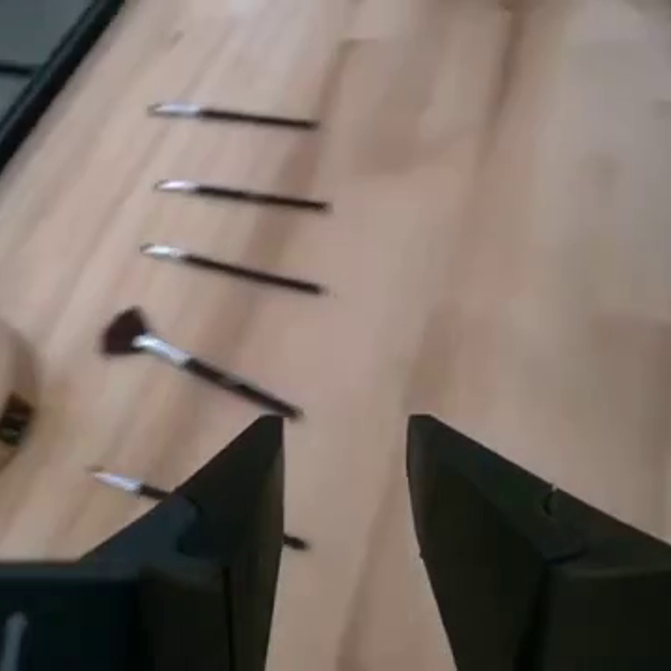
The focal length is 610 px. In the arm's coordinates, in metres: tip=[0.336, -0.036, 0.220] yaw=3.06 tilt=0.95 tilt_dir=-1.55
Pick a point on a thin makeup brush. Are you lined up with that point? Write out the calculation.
Thin makeup brush: at (153, 250)
Spot straight below the gripper: (380, 632)
Gap right in the image: about -0.142 m
Gap up in the image: about 0.251 m
Image right, in the arm's axes = (cos(yaw), sin(yaw)) = (cos(3.06), sin(3.06)) = (-0.997, 0.082)
Image up, in the arm's axes = (-sin(yaw), cos(yaw)) = (-0.082, -0.997)
Move = gap right * image right + gap up * image up = -0.142 * (-0.997, 0.082) + 0.251 * (-0.082, -0.997) = (0.121, -0.262) m
New position = tip + move = (0.336, -0.036) + (0.121, -0.262) = (0.457, -0.298) m
Distance to move = sqrt(0.121^2 + (-0.262)^2) = 0.289 m
Lined up (within 0.02 m)? 0.289 >= 0.02, so no
